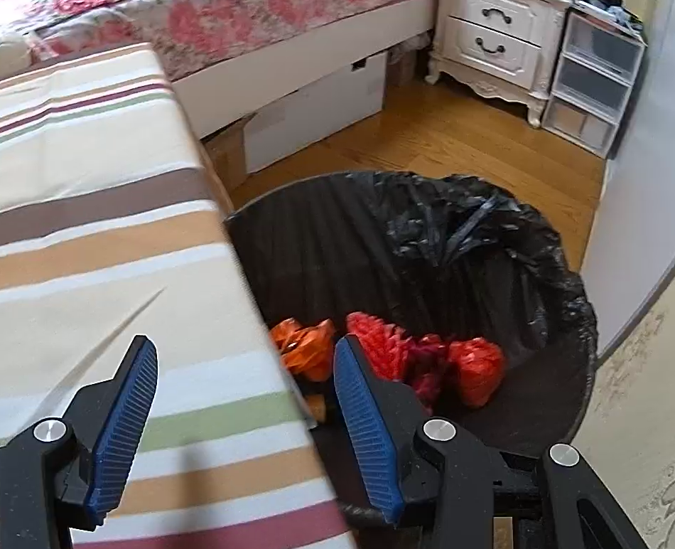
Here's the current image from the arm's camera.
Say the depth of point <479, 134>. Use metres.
1.506
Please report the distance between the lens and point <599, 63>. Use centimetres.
131.1
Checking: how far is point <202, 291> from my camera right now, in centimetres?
16.8
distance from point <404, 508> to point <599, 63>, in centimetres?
179.4
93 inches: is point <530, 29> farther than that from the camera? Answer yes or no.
no
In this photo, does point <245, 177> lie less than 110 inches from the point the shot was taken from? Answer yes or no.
yes
